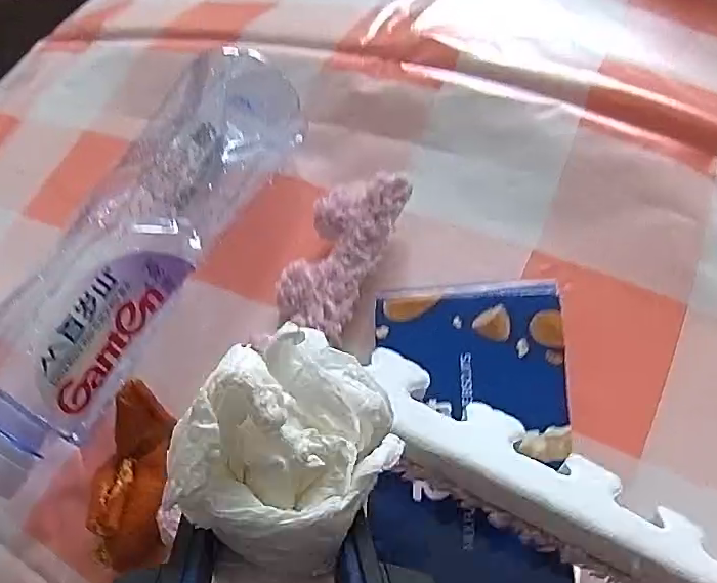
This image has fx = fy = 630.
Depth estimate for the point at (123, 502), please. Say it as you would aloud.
Seven inches.
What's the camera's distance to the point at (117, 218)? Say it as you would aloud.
Eight inches.
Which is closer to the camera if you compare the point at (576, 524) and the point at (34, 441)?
The point at (576, 524).
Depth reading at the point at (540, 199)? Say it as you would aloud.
Nine inches.
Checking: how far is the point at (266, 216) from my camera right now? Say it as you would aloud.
Ten inches.
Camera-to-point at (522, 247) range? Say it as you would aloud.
Eight inches.
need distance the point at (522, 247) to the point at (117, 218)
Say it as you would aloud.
Five inches.
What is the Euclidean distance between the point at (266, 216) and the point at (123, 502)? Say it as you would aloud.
Five inches.
